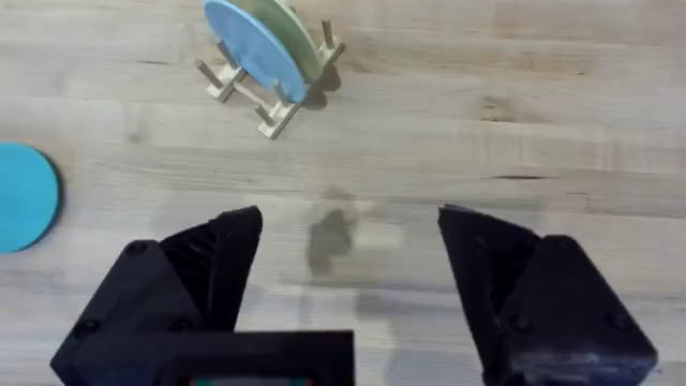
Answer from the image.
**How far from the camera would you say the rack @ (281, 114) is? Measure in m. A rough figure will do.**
0.40

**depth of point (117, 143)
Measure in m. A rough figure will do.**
0.42

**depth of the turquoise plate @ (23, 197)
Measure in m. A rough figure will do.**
0.41

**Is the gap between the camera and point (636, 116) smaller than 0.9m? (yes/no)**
yes

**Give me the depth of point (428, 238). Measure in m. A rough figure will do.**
0.40

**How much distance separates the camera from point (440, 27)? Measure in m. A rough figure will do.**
0.42

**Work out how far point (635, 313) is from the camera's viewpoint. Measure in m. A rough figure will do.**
0.39

